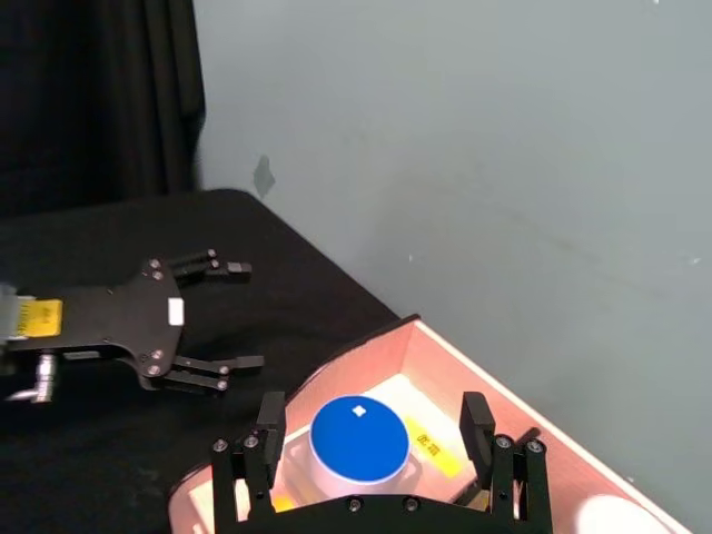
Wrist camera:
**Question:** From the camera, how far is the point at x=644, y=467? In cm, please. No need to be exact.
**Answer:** 36 cm.

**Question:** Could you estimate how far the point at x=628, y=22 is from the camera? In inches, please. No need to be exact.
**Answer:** 12 in.

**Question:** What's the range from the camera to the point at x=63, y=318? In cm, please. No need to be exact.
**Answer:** 27 cm.

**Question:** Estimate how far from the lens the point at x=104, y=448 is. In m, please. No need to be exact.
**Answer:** 0.35 m.

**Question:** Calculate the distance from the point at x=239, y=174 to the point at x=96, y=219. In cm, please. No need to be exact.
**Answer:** 26 cm.

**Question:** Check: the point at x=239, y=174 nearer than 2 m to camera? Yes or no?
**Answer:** Yes.

